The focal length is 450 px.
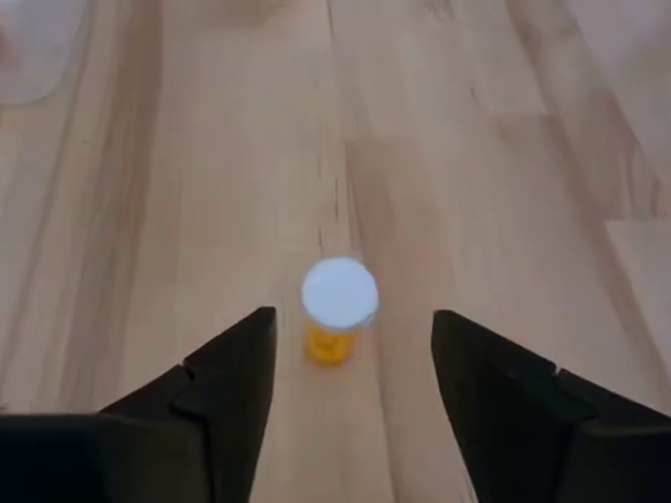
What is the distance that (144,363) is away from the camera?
0.200m

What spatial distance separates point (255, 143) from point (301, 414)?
154mm

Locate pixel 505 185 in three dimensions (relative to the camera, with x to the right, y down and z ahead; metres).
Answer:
(0.099, -0.039, 0.267)

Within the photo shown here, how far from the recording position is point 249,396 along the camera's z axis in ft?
0.258

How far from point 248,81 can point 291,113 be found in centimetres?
3.8

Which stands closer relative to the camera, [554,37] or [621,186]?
[621,186]

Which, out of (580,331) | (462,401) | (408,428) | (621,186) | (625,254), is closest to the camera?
(462,401)

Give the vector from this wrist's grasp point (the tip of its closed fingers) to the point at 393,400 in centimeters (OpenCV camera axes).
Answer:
(1.9, 4.7, 9.4)

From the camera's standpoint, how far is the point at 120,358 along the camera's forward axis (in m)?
0.200

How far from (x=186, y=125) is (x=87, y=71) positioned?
79 millimetres

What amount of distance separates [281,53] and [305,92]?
3.9 cm

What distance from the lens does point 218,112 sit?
27.3 cm

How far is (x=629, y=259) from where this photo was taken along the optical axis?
25.1 centimetres

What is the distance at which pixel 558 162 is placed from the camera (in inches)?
11.00

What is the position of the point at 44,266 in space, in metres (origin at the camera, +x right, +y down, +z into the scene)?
(-0.143, 0.007, 0.217)

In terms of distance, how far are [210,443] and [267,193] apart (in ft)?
0.653

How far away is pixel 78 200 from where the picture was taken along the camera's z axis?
0.773 feet

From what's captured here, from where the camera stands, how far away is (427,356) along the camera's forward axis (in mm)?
215

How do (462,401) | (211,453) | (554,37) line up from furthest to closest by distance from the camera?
(554,37) > (462,401) > (211,453)

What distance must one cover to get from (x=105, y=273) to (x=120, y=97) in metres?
0.119

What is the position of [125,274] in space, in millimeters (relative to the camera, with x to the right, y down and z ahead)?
(-104, 11, 219)

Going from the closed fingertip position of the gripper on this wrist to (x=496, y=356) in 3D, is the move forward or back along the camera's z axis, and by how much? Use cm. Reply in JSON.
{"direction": "back", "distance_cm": 3.0}

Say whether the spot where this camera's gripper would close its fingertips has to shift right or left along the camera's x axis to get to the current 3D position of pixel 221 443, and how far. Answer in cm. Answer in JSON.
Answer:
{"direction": "left", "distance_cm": 2.3}

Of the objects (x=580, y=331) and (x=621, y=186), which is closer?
(x=580, y=331)

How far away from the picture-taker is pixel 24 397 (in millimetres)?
188

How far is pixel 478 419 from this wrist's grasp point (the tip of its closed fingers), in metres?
0.034

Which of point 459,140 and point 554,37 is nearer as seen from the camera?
point 459,140
